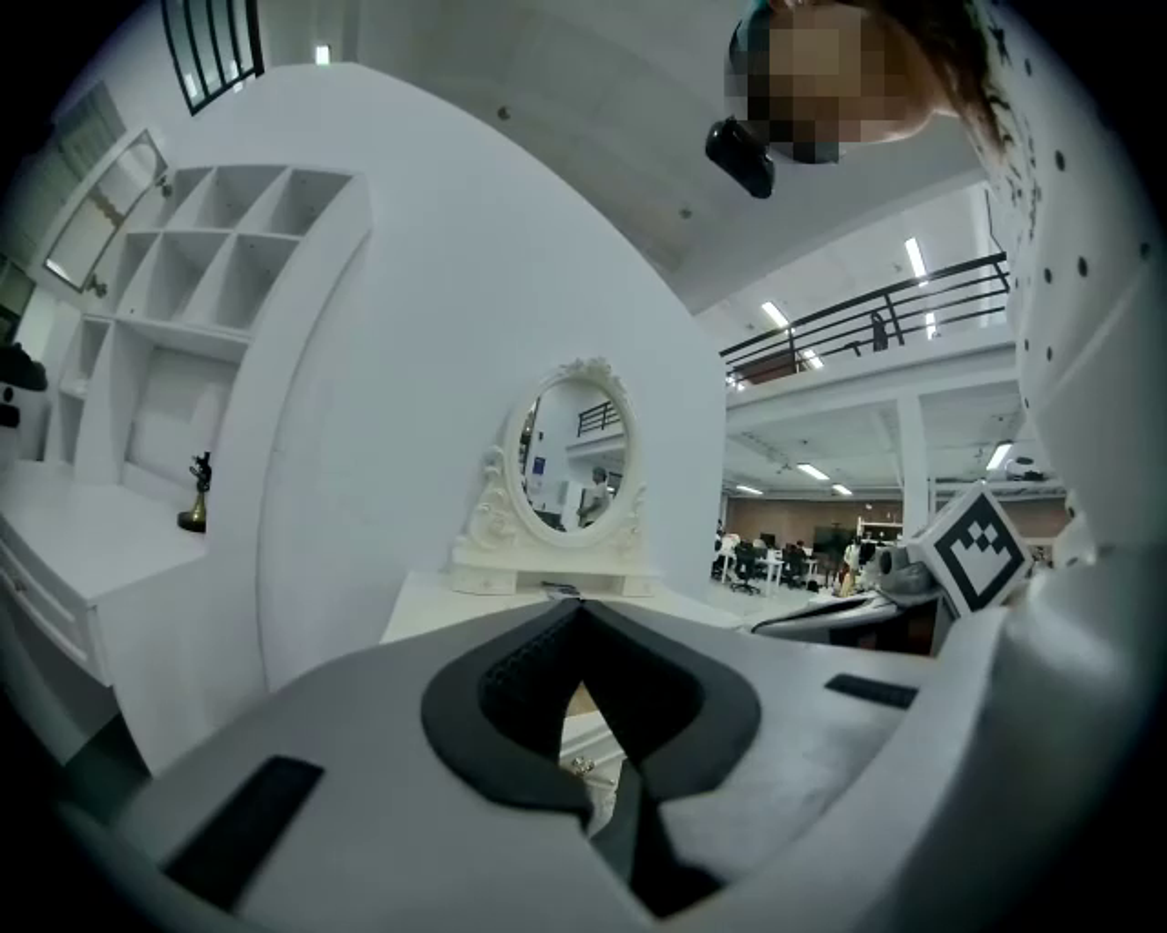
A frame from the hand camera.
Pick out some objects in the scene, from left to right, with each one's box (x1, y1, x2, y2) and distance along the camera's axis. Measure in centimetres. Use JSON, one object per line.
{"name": "white ornate oval mirror", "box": [503, 361, 638, 547], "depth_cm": 101.2}
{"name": "black office chair", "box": [731, 543, 760, 594], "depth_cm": 528.0}
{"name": "black office chair", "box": [780, 545, 806, 589], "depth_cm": 578.2}

